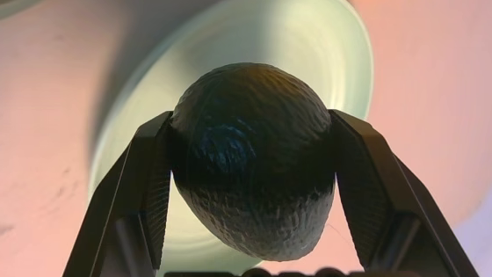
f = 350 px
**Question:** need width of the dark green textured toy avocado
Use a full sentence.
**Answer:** To grasp the dark green textured toy avocado, the gripper must open about 4.9 centimeters.

